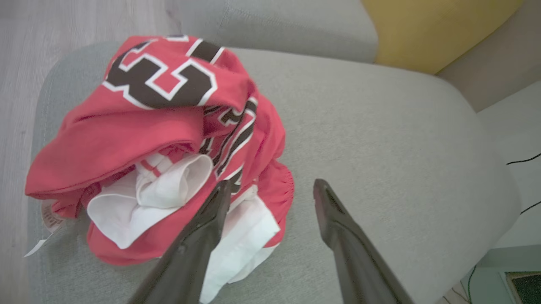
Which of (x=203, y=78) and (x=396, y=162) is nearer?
(x=203, y=78)

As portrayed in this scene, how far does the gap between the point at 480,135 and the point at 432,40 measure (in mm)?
336

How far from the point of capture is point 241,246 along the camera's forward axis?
6.24 inches

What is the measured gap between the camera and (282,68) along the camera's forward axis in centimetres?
39.5

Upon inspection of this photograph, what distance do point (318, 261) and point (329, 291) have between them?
0.034m

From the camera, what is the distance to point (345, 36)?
1.984 feet

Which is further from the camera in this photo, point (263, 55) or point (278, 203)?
point (263, 55)

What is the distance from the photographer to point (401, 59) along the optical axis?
0.680m

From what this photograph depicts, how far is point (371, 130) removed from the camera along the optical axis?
16.42 inches

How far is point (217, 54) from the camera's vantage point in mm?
166

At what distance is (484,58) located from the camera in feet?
2.135

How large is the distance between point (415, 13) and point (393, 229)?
2.041ft

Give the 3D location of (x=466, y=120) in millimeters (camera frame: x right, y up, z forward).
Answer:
(624, 100, 642)

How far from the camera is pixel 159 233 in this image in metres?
0.136

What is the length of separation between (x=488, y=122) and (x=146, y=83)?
3.722 feet

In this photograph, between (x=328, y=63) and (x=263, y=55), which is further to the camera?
(x=328, y=63)

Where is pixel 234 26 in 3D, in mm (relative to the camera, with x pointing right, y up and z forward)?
(-75, 269, 447)

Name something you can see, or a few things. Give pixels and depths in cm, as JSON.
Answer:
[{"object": "seat", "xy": [381, 126], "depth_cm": 43.3}]
